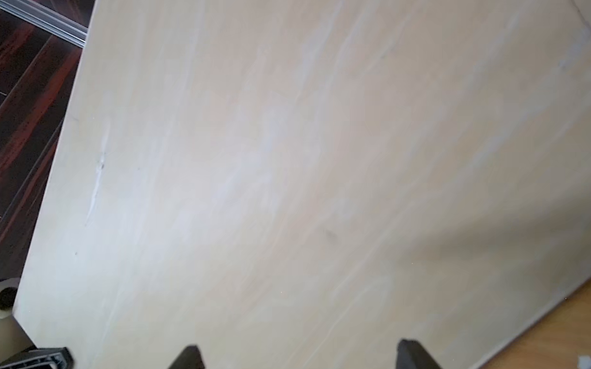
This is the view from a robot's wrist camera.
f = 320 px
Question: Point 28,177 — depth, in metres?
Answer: roughly 0.694 m

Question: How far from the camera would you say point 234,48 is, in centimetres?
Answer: roughly 17.6 cm

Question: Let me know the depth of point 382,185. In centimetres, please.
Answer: roughly 15.6 cm

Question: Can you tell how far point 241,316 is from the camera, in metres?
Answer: roughly 0.207 m

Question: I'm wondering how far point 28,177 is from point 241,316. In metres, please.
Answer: roughly 0.741 m

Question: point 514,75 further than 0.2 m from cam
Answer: no

